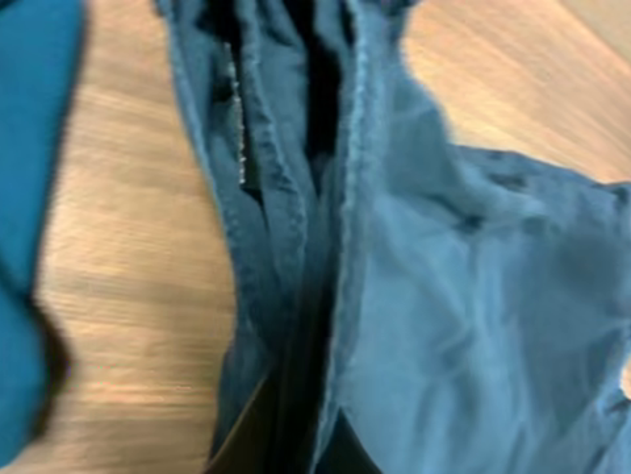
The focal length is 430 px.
Of the pair point (535, 38) and point (454, 45), the one farther out is point (535, 38).
distance from point (598, 169) to point (50, 454) is roughly 19.7 inches
From point (128, 204) to point (166, 452) it is 4.4 inches.
The distance separating point (454, 45) and point (535, 38) is roughly 4.7 inches.
Point (268, 423) and point (166, 452) differ in depth, and the closer of them is point (268, 423).
The distance from the camera to point (50, 454) is 6.4 inches.
In this image, the depth of point (598, 169) is roughly 17.2 inches.
Relative to the camera, point (128, 204) sits at a depth of 7.4 inches.
